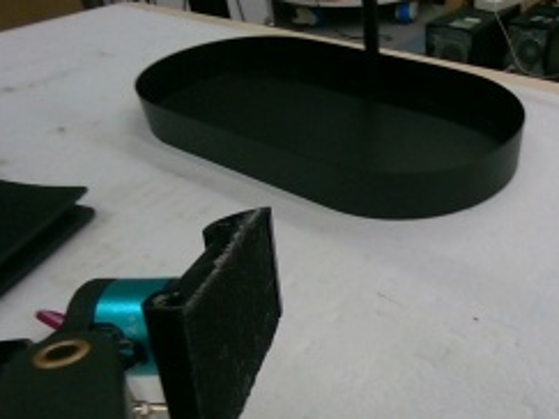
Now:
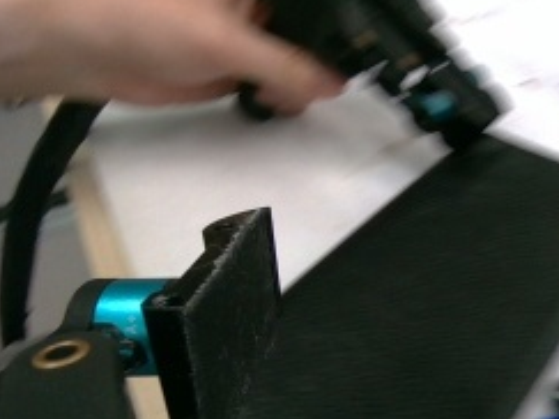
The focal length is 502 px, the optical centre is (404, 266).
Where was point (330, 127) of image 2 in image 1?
out of view
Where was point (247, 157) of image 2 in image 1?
out of view
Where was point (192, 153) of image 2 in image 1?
out of view
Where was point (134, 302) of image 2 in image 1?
on the gripper
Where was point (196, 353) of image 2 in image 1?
on the gripper
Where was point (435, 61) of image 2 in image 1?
out of view
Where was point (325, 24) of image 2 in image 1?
out of view
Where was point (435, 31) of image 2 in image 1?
out of view
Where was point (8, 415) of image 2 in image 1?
on the gripper
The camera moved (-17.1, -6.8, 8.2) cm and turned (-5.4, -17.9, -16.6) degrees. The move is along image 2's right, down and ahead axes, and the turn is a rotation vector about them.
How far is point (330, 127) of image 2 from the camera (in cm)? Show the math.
Match in image 1: out of view, so can't triangulate
Estimated depth ≈ 29.5 cm
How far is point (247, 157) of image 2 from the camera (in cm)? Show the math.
Match in image 1: out of view, so can't triangulate
Estimated depth ≈ 27.5 cm
